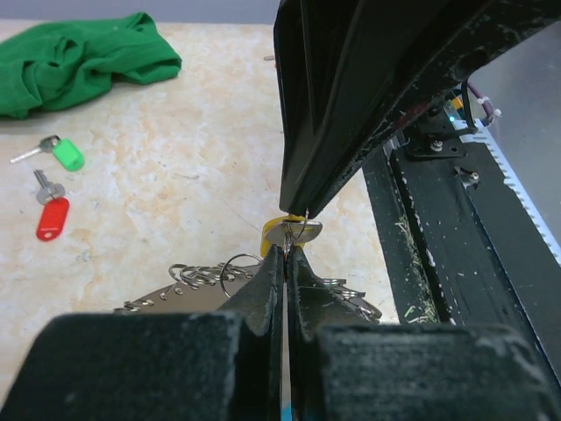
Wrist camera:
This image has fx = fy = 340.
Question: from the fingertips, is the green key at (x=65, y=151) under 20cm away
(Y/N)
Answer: N

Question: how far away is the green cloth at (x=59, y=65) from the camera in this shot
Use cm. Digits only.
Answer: 39.8

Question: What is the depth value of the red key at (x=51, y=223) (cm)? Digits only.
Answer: 31.5

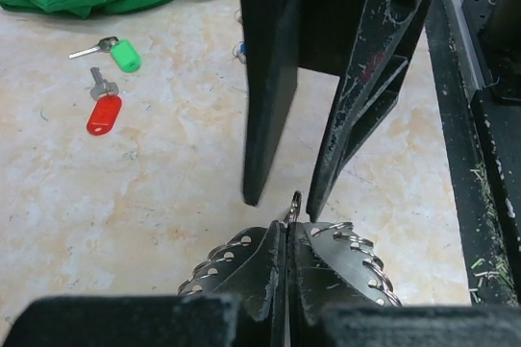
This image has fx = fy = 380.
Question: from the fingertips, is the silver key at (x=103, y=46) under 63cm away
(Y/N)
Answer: Y

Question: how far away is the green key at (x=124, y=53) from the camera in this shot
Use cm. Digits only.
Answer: 38.2

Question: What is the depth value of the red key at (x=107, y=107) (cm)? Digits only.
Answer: 34.2

